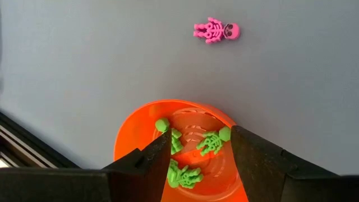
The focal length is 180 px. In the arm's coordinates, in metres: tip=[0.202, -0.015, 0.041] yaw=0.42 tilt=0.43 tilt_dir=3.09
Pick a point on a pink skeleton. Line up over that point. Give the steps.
Pink skeleton: pixel (216, 31)
Spot straight below the gripper: (216, 115)
Gap right in the image ≈ 0.001 m
Gap up in the image ≈ 0.069 m
Image right, in the arm's axes = (cos(yaw), sin(yaw)) = (cos(0.42), sin(0.42)) = (0.913, 0.408)
Image up, in the arm's axes = (-sin(yaw), cos(yaw)) = (-0.408, 0.913)
Move = gap right × image right + gap up × image up = 0.001 × (0.913, 0.408) + 0.069 × (-0.408, 0.913) = (-0.027, 0.063) m
Goal = tip + move = (0.202, -0.015) + (-0.027, 0.063) = (0.175, 0.048) m
Distance to move = √((-0.027)² + 0.063²) = 0.069 m
Lined up before moving (within 0.02 m)? 0.069 ≥ 0.02, so no
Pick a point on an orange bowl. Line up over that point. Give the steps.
Orange bowl: pixel (140, 121)
Spot straight below the gripper: (216, 115)
Gap right in the image ≈ -0.064 m
Gap up in the image ≈ -0.006 m
Image right, in the arm's axes = (cos(yaw), sin(yaw)) = (cos(0.42), sin(0.42)) = (0.913, 0.408)
Image up, in the arm's axes = (-sin(yaw), cos(yaw)) = (-0.408, 0.913)
Move = gap right × image right + gap up × image up = -0.064 × (0.913, 0.408) + (-0.006) × (-0.408, 0.913) = (-0.056, -0.032) m
Goal = tip + move = (0.202, -0.015) + (-0.056, -0.032) = (0.146, -0.047) m
Distance to move = √((-0.056)² + (-0.032)²) = 0.064 m
Lined up before moving (within 0.02 m)? 0.064 ≥ 0.02, so no
